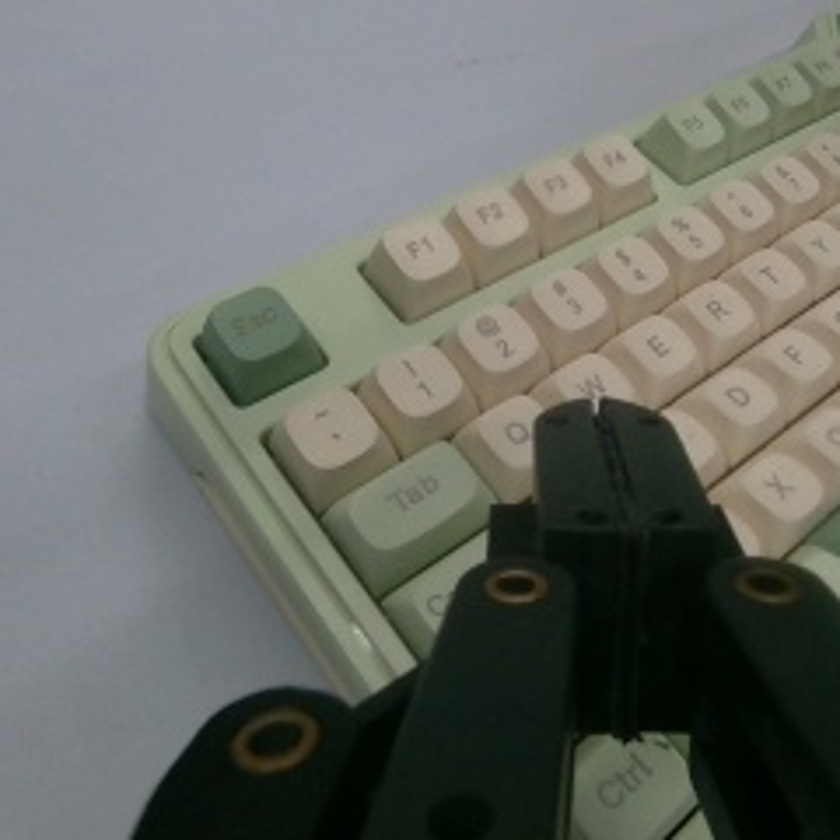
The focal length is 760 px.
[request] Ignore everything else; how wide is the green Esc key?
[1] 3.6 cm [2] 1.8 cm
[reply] 2
